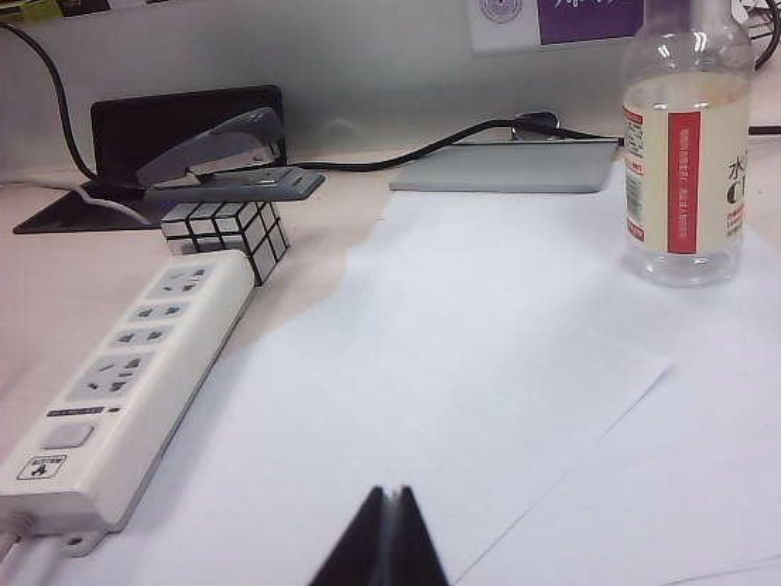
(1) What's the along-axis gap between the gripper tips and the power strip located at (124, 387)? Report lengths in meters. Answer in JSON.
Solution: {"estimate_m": 0.170}
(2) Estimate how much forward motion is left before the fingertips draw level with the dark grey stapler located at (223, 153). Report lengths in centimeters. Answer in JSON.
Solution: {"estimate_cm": 33.3}
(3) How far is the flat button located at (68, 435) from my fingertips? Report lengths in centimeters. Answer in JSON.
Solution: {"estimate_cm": 26.4}
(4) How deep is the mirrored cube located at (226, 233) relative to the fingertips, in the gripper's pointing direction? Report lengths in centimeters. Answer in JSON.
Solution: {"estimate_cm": 30.9}
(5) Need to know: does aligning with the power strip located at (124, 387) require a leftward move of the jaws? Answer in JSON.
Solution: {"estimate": true}
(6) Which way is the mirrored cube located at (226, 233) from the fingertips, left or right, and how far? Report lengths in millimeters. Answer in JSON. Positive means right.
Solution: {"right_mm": -148}
